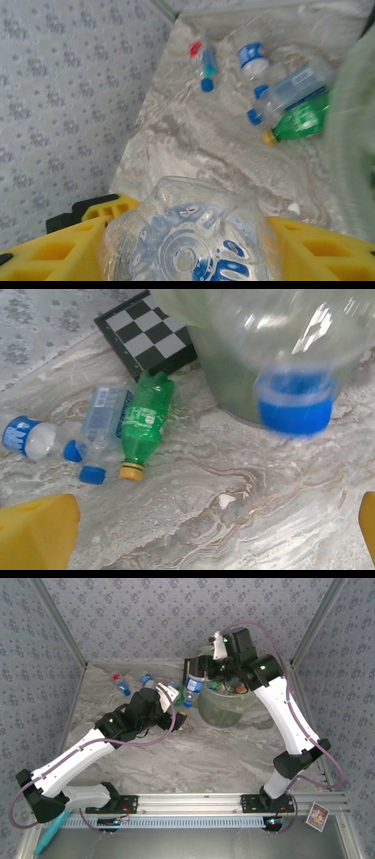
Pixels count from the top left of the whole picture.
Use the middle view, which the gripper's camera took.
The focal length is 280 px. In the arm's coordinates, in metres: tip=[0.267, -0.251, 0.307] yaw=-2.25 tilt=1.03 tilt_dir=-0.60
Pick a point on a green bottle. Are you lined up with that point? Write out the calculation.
Green bottle: pixel (146, 420)
Spot straight below the gripper: (248, 563)
Offset right in the picture ≈ -0.126 m
Offset up in the picture ≈ 0.168 m
Picture right, in the arm's axes = (cos(yaw), sin(yaw)) = (cos(-2.25), sin(-2.25)) = (-0.628, -0.778)
Picture up, in the arm's axes = (-sin(yaw), cos(yaw)) = (0.778, -0.628)
Move = offset right × picture right + offset up × picture up = -0.126 × (-0.628, -0.778) + 0.168 × (0.778, -0.628) = (0.210, -0.007) m
New position = tip + move = (0.267, -0.251) + (0.210, -0.007) = (0.477, -0.258) m
Length of the move = √(0.210² + (-0.007)²) = 0.210 m
Lined up (within 0.02 m)? 0.210 ≥ 0.02, so no
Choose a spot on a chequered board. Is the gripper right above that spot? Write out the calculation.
Chequered board: pixel (149, 332)
Spot straight below the gripper: (248, 563)
Offset right in the picture ≈ -0.150 m
Offset up in the picture ≈ 0.351 m
Picture right, in the arm's axes = (cos(yaw), sin(yaw)) = (cos(-2.25), sin(-2.25)) = (-0.628, -0.778)
Picture up, in the arm's axes = (-sin(yaw), cos(yaw)) = (0.778, -0.628)
Move = offset right × picture right + offset up × picture up = -0.150 × (-0.628, -0.778) + 0.351 × (0.778, -0.628) = (0.367, -0.104) m
New position = tip + move = (0.267, -0.251) + (0.367, -0.104) = (0.634, -0.355) m
Length of the move = √(0.367² + (-0.104)²) = 0.381 m
Lined up (within 0.02 m)? 0.381 ≥ 0.02, so no
